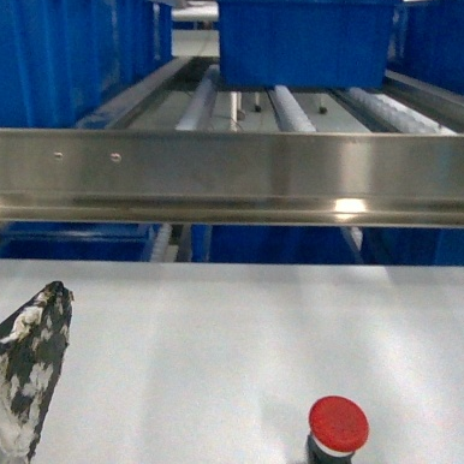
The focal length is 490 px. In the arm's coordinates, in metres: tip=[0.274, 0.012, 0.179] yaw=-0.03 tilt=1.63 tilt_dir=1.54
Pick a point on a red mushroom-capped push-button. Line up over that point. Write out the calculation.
Red mushroom-capped push-button: at (337, 423)
Going straight down, the gripper lands: below the picture
Error right in the picture ≈ 0.062 m
Error up in the picture ≈ 0.126 m
Picture right, in the arm's axes = (cos(yaw), sin(yaw)) = (cos(-0.03), sin(-0.03)) = (1.000, -0.030)
Picture up, in the arm's axes = (-sin(yaw), cos(yaw)) = (0.030, 1.000)
Move = error right * picture right + error up * picture up = 0.062 * (1.000, -0.030) + 0.126 * (0.030, 1.000) = (0.066, 0.124) m
New position = tip + move = (0.274, 0.012) + (0.066, 0.124) = (0.340, 0.136) m
Distance to move = sqrt(0.066^2 + 0.124^2) = 0.140 m
Lined up before moving (within 0.02 m)? 0.140 >= 0.02, so no
